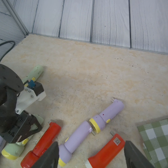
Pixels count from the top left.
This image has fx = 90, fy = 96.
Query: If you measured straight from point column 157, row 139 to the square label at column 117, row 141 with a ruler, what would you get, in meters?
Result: 0.112m
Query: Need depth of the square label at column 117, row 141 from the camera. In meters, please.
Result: 0.238m
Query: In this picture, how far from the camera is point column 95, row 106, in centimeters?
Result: 33.2cm
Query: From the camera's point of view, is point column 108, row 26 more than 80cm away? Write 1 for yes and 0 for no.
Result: 0
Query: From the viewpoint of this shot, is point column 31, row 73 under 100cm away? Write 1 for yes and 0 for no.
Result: 1
